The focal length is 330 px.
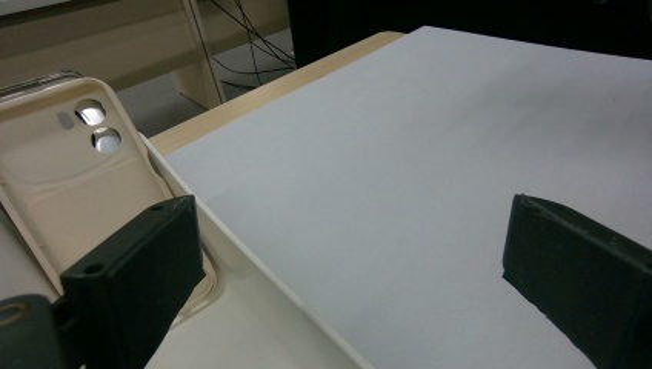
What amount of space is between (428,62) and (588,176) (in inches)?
11.69

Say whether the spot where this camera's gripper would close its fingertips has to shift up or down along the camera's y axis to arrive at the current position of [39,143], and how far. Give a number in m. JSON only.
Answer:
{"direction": "up", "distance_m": 0.034}

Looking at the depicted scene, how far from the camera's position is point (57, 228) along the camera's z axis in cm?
21.5

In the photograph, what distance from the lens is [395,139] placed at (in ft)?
1.21

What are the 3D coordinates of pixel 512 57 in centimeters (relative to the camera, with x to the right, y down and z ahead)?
(28.2, -19.1, 49.7)

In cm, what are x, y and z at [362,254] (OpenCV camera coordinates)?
(2.8, 5.3, 25.4)

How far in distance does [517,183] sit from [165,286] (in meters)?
0.31

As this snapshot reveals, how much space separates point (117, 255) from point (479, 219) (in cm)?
26.5

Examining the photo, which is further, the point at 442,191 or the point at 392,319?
the point at 442,191

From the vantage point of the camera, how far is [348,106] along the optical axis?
432 millimetres

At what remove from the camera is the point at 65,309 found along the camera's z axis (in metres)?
0.06

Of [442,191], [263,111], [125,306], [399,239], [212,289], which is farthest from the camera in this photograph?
[263,111]

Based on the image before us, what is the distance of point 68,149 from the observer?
221 millimetres

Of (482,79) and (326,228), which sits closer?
(326,228)

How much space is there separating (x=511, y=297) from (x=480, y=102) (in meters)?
0.27

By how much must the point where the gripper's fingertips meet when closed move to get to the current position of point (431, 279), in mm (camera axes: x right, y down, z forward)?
(65, 59, 120)

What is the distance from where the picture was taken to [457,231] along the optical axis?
0.865ft

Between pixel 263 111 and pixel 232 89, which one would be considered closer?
pixel 263 111

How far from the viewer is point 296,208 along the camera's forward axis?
0.983ft

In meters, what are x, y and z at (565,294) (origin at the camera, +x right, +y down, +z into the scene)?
(0.054, 0.025, 0.075)

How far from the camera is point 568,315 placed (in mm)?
75

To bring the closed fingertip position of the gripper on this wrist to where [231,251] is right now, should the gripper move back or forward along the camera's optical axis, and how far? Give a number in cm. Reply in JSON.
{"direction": "forward", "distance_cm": 6.0}

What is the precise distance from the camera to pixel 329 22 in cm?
144.9

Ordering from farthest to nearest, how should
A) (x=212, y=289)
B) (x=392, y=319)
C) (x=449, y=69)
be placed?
(x=449, y=69), (x=212, y=289), (x=392, y=319)

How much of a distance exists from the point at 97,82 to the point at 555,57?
56.6 centimetres

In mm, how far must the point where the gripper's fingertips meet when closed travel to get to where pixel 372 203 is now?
185

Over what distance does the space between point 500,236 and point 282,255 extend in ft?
0.56
